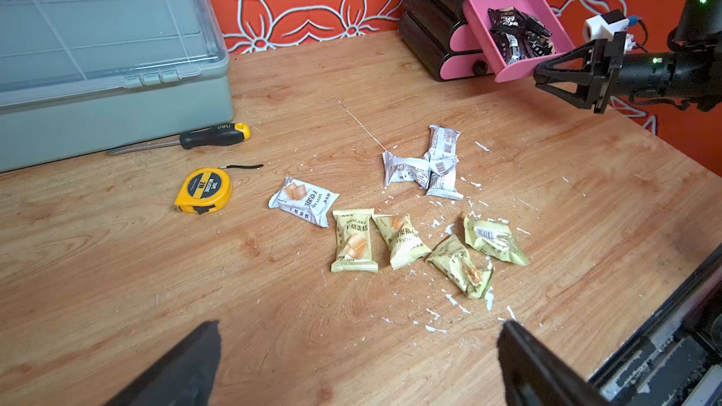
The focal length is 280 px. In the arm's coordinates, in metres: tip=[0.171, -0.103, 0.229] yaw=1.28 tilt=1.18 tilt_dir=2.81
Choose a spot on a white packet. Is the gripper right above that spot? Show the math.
White packet: at (303, 199)
Spot straight below the gripper: (330, 395)
Gap right in the picture ≈ -0.048 m
Gap up in the picture ≈ 0.191 m
Picture right, in the arm's axes = (cos(yaw), sin(yaw)) = (cos(1.28), sin(1.28)) = (0.287, 0.958)
Picture up, in the arm's axes = (-sin(yaw), cos(yaw)) = (-0.958, 0.287)
Move = gap right × picture right + gap up × picture up = -0.048 × (0.287, 0.958) + 0.191 × (-0.958, 0.287) = (-0.197, 0.009) m
Goal = tip + move = (0.171, -0.103) + (-0.197, 0.009) = (-0.026, -0.094) m
Distance to move = √((-0.197)² + 0.009²) = 0.197 m
Lined up (within 0.02 m)? 0.197 ≥ 0.02, so no
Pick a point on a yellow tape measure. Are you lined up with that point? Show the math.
Yellow tape measure: at (206, 191)
Spot straight below the gripper: (330, 395)
Gap right in the picture ≈ -0.171 m
Gap up in the picture ≈ 0.194 m
Picture right, in the arm's axes = (cos(yaw), sin(yaw)) = (cos(1.28), sin(1.28)) = (0.287, 0.958)
Picture up, in the arm's axes = (-sin(yaw), cos(yaw)) = (-0.958, 0.287)
Move = gap right × picture right + gap up × picture up = -0.171 × (0.287, 0.958) + 0.194 × (-0.958, 0.287) = (-0.235, -0.108) m
Goal = tip + move = (0.171, -0.103) + (-0.235, -0.108) = (-0.064, -0.211) m
Distance to move = √((-0.235)² + (-0.108)²) = 0.259 m
Lined up (within 0.02 m)? 0.259 ≥ 0.02, so no
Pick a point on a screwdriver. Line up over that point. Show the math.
Screwdriver: at (225, 134)
Spot straight below the gripper: (330, 395)
Gap right in the picture ≈ -0.175 m
Gap up in the picture ≈ 0.293 m
Picture right, in the arm's axes = (cos(yaw), sin(yaw)) = (cos(1.28), sin(1.28)) = (0.287, 0.958)
Picture up, in the arm's axes = (-sin(yaw), cos(yaw)) = (-0.958, 0.287)
Move = gap right × picture right + gap up × picture up = -0.175 × (0.287, 0.958) + 0.293 × (-0.958, 0.287) = (-0.331, -0.084) m
Goal = tip + move = (0.171, -0.103) + (-0.331, -0.084) = (-0.160, -0.187) m
Distance to move = √((-0.331)² + (-0.084)²) = 0.341 m
Lined up before moving (within 0.02 m)? 0.341 ≥ 0.02, so no
